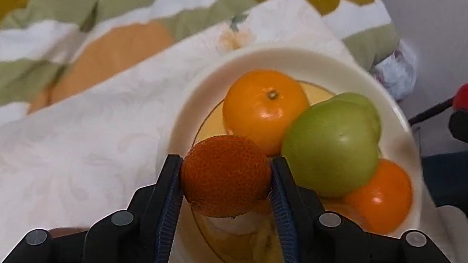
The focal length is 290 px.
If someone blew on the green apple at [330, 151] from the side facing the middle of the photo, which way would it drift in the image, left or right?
right
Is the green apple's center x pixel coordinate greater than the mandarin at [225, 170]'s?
yes
